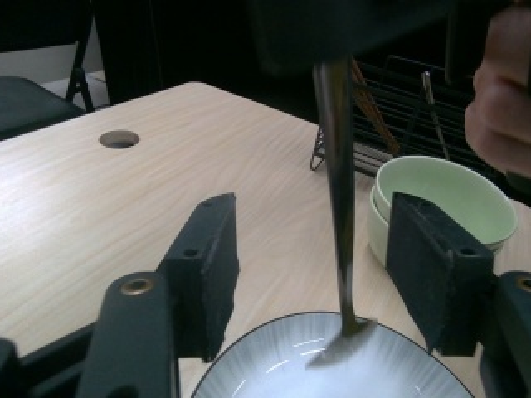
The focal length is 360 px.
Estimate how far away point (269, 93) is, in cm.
132.5
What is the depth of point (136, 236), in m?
0.335
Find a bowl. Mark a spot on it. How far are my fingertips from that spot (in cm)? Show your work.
Where the fingertips would meet: pixel (310, 222), depth: about 11.4 cm
Bowl: pixel (427, 178), depth: about 36.4 cm
Ahead = object depth - fingertip depth = 36.4 - 11.4 = 25.0 cm
Right of the fingertips: about 14.0 cm
Down from the fingertips: about -2.8 cm
Straight-line distance = sqrt(ahead^2 + right^2 + down^2) = sqrt(25.0^2 + 14.0^2 + (-2.8)^2) = 28.8 cm
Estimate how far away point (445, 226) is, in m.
0.083
